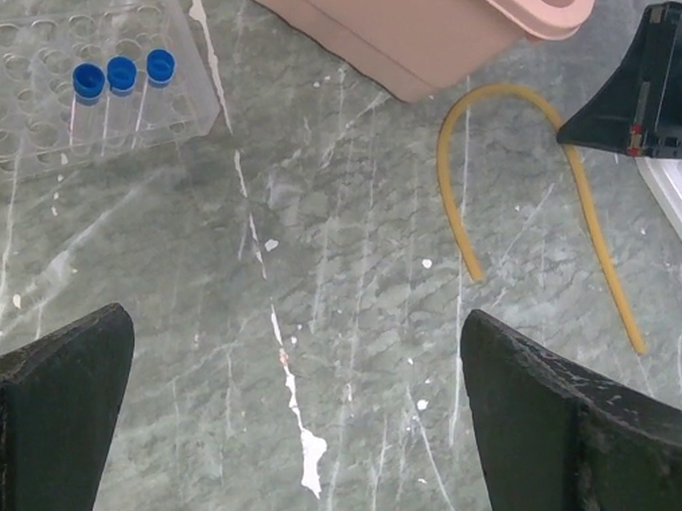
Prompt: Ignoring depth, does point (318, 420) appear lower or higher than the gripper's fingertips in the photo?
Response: lower

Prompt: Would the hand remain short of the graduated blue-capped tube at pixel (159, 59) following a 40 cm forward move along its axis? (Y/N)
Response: N

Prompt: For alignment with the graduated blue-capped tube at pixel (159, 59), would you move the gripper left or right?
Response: left

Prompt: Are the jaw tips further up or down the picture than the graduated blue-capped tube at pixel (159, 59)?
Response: down

